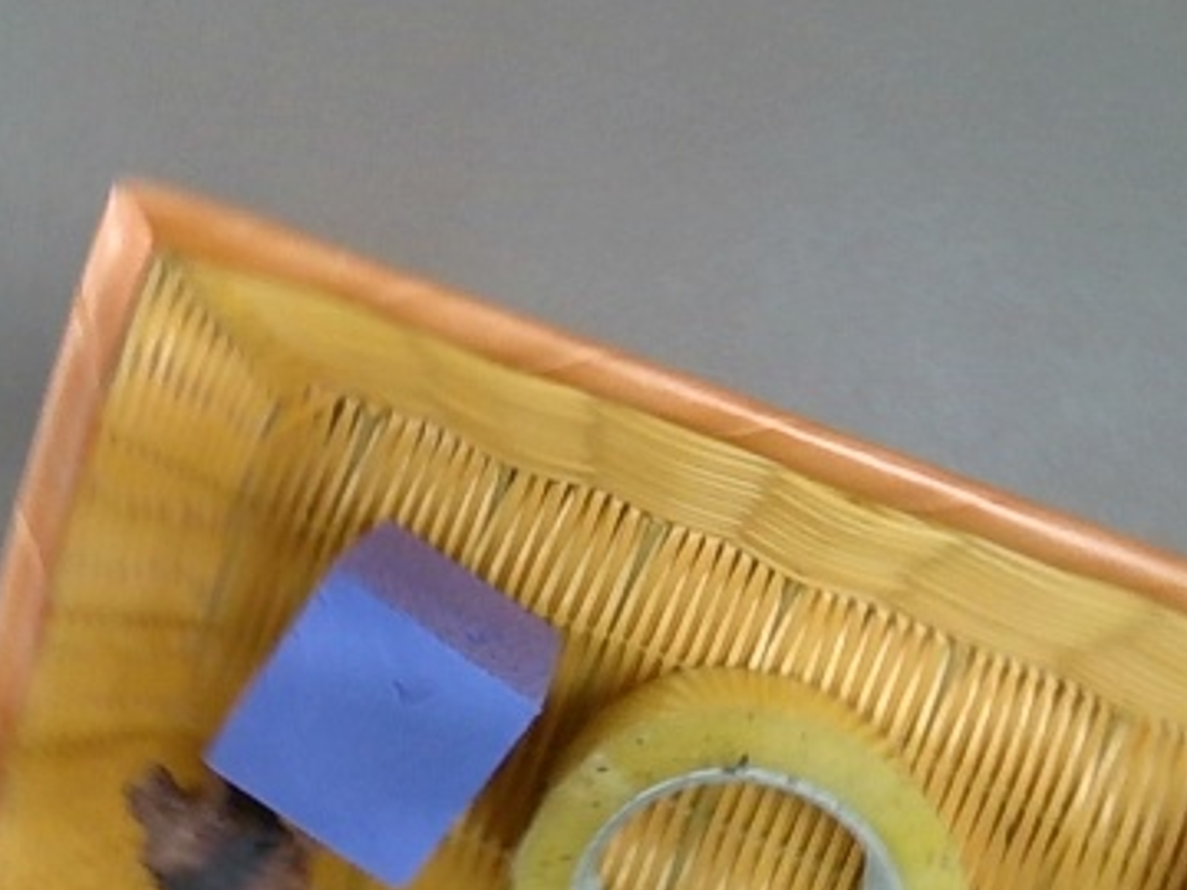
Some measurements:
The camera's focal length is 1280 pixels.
> With the camera turning leftward, would whatever is at the centre of the current view leave the shot earlier or later than the cube at column 384, row 703?
Earlier
> In the picture, if the cube at column 384, row 703 slid a little to the right, would the sideways gap between the cube at column 384, row 703 and the tape at column 746, row 881 widen?
No
> Cropping in from just one edge, from which edge, bottom or top, would the tape at column 746, row 881 survive longer than the cube at column 384, row 703?
Top
